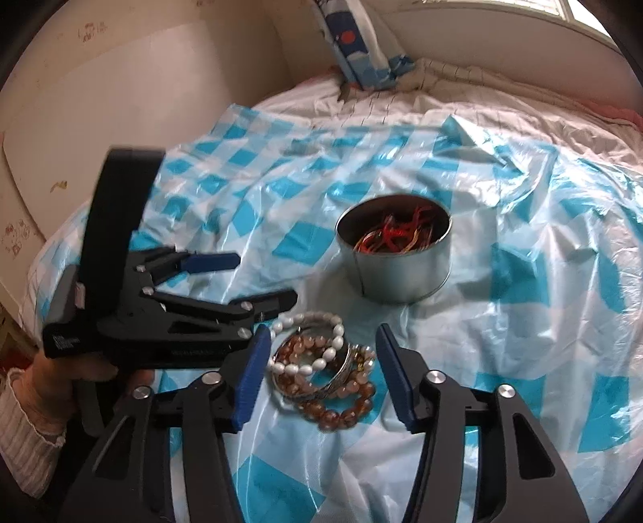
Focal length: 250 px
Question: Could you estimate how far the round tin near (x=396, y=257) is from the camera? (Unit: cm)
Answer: 16.3 centimeters.

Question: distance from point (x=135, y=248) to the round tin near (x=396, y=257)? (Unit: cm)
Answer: 40.9 centimeters.

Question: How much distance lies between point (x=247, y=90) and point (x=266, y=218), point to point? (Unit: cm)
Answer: 94.1 centimeters.

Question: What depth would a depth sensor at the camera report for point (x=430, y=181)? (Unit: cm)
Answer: 29.5 centimeters.

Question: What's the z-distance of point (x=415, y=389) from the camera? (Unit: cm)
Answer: 7.2 centimeters.

